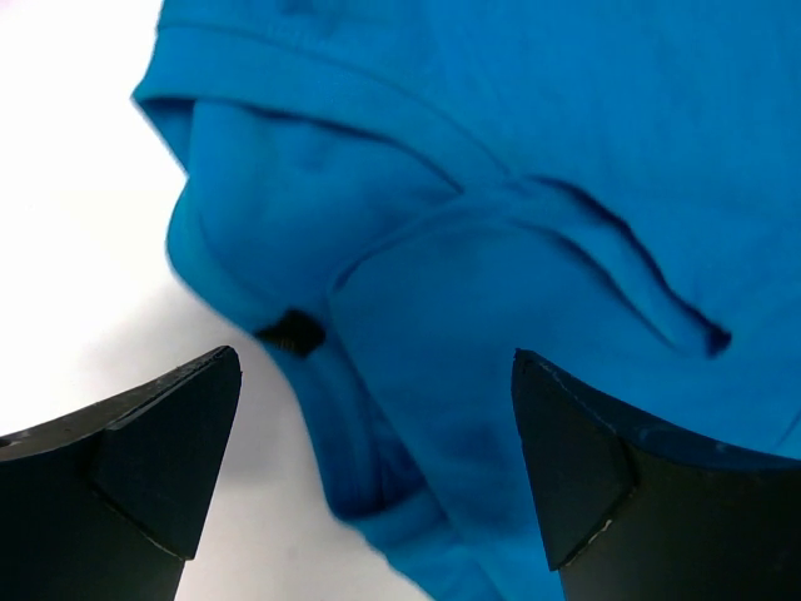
Q1. Is the straight-line distance from the robot's fingertips to the blue cloth at pixel <466, 182> more than 83 mm? Write 1 for yes and 0 for no.
A1. 0

Q2. hey, in this photo is the blue cloth at pixel <466, 182> on the left or right side of the small black tag?
A2. Right.

Q3. To put the small black tag at the blue cloth at pixel <466, 182>, which way in the frame must it move? Answer with up or down.
A3. Up.

